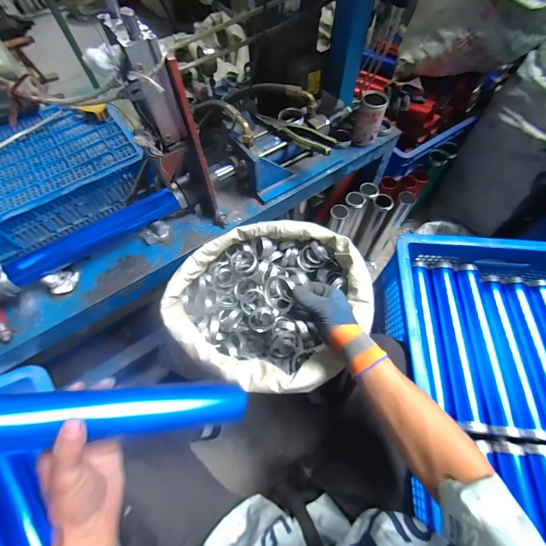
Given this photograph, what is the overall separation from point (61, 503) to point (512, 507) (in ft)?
1.450

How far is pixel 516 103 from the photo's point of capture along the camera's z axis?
2.612 ft

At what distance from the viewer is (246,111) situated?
0.845 metres

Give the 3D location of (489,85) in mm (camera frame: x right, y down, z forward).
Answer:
(728, -629, 908)

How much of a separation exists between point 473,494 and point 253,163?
59.2 centimetres

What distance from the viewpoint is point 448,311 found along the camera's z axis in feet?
2.008

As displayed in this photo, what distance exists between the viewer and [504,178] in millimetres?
899

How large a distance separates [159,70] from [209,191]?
221 mm

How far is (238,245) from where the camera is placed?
25.97 inches

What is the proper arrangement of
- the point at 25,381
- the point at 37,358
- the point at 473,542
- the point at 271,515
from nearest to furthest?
the point at 473,542
the point at 271,515
the point at 25,381
the point at 37,358

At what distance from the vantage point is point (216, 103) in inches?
23.15

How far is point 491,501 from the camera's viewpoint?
11.02 inches

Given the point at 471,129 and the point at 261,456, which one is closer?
the point at 261,456

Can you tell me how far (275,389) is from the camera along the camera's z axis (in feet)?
1.493

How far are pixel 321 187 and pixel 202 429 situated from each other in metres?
0.726

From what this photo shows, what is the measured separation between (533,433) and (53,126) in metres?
1.572

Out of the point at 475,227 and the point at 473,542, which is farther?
the point at 475,227

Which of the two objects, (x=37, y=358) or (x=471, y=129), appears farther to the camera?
(x=471, y=129)

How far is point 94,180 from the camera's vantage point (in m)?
0.854

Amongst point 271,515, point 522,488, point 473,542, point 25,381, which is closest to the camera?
point 473,542

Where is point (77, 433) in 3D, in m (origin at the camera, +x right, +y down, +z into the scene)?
(-0.177, 0.145, 0.251)

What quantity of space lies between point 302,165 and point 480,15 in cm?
58.4

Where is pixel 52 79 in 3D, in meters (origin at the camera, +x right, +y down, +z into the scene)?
(-1.326, -1.167, 1.643)
